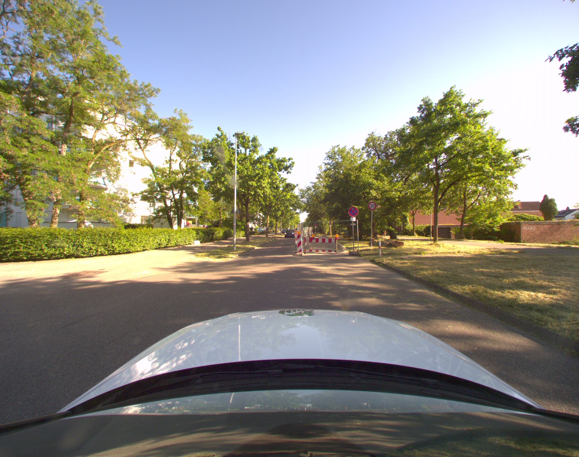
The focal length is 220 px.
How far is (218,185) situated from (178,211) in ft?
24.5

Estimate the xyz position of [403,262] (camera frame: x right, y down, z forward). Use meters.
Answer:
(4.44, 1.39, 8.77)

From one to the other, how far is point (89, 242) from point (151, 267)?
5055mm

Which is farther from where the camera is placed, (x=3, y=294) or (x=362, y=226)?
(x=362, y=226)

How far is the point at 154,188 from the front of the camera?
23528 mm

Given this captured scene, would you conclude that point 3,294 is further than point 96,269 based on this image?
No

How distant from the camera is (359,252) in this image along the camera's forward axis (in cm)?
1297

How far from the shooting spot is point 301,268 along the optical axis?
842cm

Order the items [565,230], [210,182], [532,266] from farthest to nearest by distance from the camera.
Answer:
1. [565,230]
2. [210,182]
3. [532,266]

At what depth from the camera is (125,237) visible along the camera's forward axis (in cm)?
1287

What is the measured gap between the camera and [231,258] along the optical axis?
1286 centimetres

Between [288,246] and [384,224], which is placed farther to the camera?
[384,224]

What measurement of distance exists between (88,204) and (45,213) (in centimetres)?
254

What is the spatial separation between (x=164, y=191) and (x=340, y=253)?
72.2 ft

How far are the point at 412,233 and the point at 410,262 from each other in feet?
109

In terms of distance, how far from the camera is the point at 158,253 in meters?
13.9

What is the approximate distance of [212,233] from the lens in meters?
25.4

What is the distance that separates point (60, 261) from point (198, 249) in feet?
24.1

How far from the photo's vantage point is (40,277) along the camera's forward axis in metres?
7.56

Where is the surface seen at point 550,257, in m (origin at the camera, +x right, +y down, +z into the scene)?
(11.21, 1.32, 9.47)

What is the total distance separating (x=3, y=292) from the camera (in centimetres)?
610

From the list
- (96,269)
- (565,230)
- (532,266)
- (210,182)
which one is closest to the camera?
(532,266)

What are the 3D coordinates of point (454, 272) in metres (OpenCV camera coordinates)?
(4.80, 1.33, 6.48)
